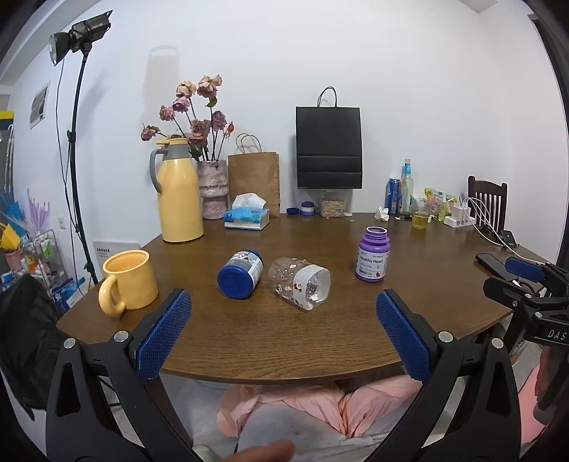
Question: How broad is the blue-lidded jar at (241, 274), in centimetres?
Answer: 6.1 centimetres

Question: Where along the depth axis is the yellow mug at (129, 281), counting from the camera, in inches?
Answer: 11.0 inches

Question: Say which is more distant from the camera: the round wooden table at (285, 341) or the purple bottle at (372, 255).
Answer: the purple bottle

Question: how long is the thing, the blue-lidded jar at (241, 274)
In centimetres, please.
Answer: 9.3 centimetres

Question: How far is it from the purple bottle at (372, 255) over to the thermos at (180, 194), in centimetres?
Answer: 51.5 centimetres

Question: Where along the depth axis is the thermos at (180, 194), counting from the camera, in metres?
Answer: 0.568 metres

